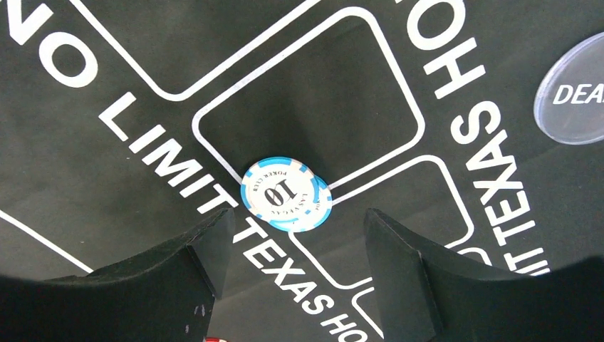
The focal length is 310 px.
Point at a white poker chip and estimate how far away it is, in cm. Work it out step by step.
Position in the image: (280, 185)
Endpoints: (242, 199), (317, 181)
Size in pixels = √((317 - 242)² + (199 - 181)²) = 77 px
Real size ≈ 4.0 cm
Depth = focal length · real size / size in pixels = 310 · 4.0 / 77 = 16.1 cm
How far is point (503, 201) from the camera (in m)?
0.170
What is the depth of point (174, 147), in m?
0.150
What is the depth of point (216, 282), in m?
0.122
